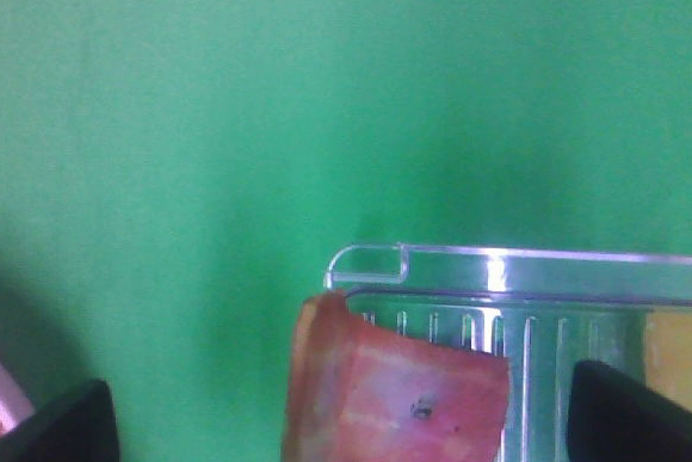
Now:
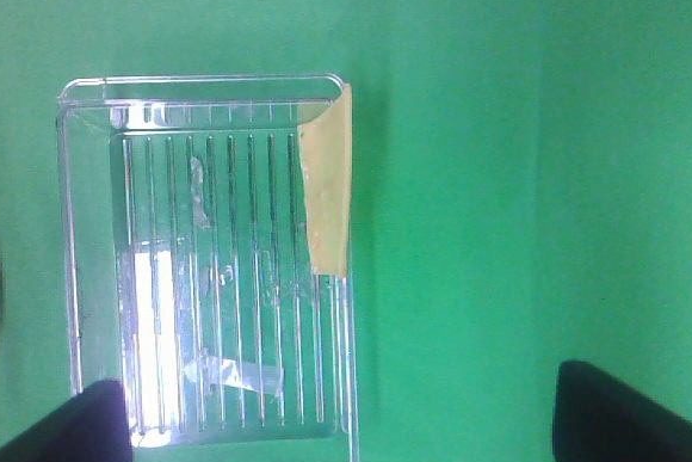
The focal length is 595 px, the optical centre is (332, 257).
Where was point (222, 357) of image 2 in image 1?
out of view
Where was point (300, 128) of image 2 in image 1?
[650, 318]
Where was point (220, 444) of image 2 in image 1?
out of view
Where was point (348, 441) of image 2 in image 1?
out of view
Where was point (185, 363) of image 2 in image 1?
out of view
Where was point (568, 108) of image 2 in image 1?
out of view
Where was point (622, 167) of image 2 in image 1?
out of view
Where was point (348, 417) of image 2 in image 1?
out of view
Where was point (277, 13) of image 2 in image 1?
[620, 138]
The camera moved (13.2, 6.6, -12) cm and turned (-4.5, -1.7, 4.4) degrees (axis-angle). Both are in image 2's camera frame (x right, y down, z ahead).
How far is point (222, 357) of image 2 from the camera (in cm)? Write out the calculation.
Same point in image 1: out of view, so can't triangulate
Estimated depth ≈ 33.1 cm
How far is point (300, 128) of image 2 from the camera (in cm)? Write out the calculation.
Same point in image 1: (650, 318)
Lens distortion: small
Corrected for the turn = (650, 318) rotated by (4.5, 1.7, -4.4) degrees = (674, 246)
Disparity in x = 674 − 300 = 374 px
Pixels from centre = 674 − 332 = 342 px
Depth = (focal length × move right − pixels from centre × move ahead) ÷ disparity = (595 × 13.2 − 342 × (-12)) ÷ 374 = (7854 − (-4104)) ÷ 374 = 11958 ÷ 374 = 32.0 cm
